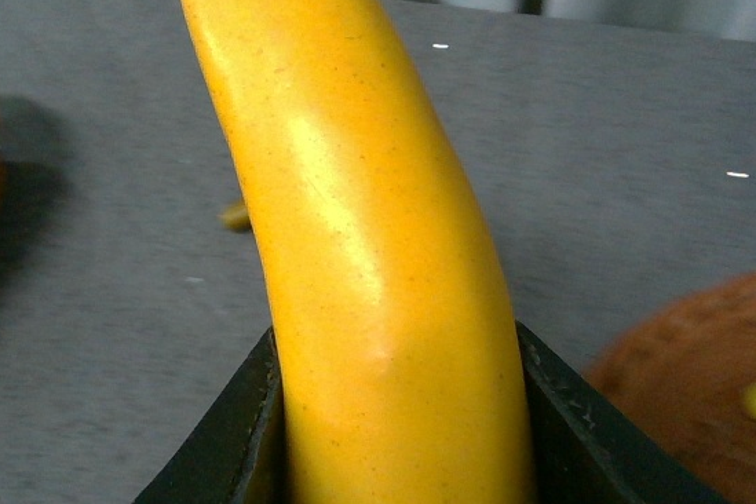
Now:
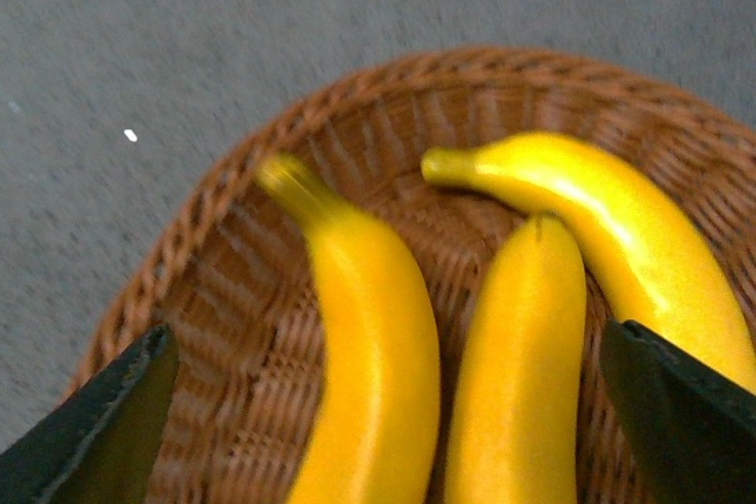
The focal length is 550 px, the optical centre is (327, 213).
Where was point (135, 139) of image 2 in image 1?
hidden
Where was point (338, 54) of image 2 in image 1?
[569, 219]
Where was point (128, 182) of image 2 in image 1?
hidden
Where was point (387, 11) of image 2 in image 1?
[613, 158]
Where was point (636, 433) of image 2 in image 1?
on the gripper
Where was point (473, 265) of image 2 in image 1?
out of view
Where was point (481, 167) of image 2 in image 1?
out of view
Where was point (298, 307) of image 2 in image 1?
out of view
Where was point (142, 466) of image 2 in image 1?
on the gripper
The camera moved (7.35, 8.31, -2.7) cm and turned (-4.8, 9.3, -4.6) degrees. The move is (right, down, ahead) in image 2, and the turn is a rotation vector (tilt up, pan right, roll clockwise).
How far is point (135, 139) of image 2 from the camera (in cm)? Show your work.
In image 1: hidden, so can't triangulate
Depth by eye ≈ 30.2 cm
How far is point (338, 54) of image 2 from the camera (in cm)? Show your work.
In image 1: (569, 219)
Lens distortion: small
With the camera's turn undone = (569, 219) rotated by (4.8, -9.3, 4.6) degrees = (470, 189)
Disparity in y = 189 − 54 = 135 px
Pixels from centre = 189 − 213 = -24 px
Depth = (focal length × move down − pixels from centre × move ahead) / disparity = (550 × 8.31 − (-24) × (-2.7)) / 135 = (4570.5 − 64.8) / 135 = 4505.7 / 135 = 33.4 cm
